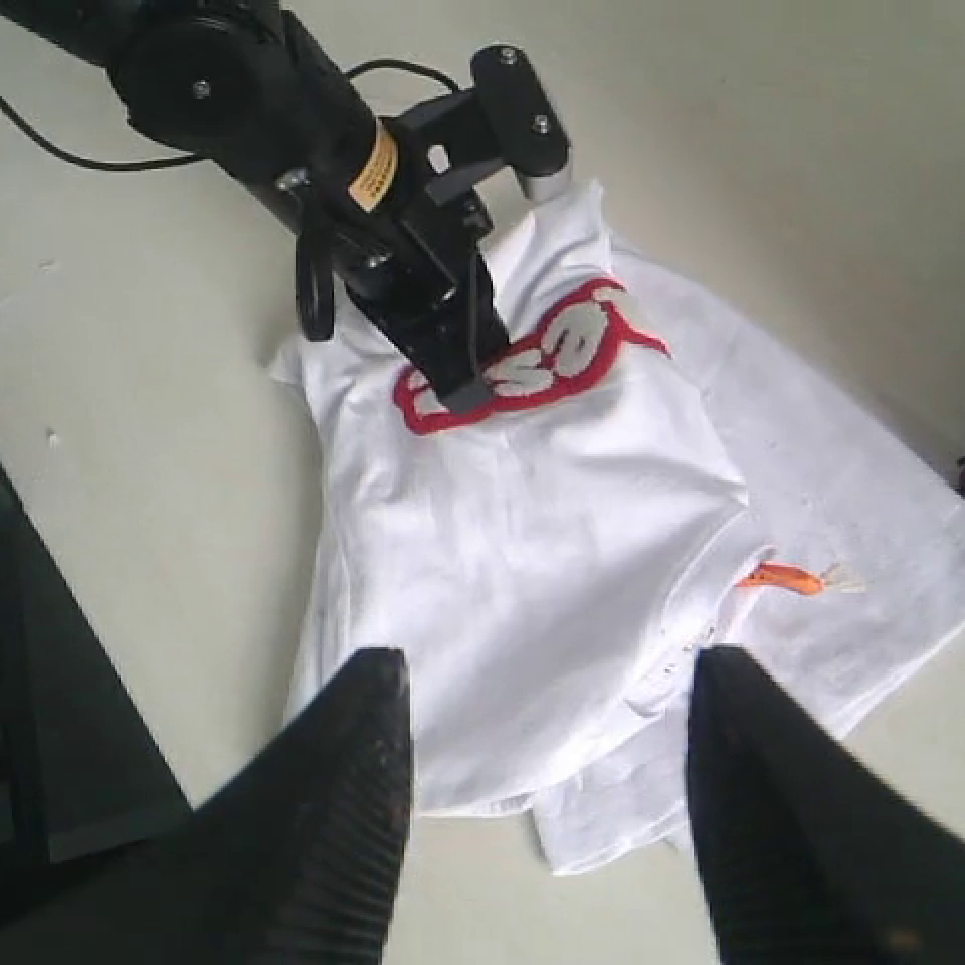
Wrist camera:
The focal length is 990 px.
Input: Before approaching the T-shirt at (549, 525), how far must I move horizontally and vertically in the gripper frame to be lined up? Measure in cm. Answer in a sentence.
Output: The gripper should go 0.6 cm to the right and 12.7 cm down.
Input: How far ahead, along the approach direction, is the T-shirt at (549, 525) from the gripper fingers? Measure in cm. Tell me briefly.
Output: 32.2 cm.
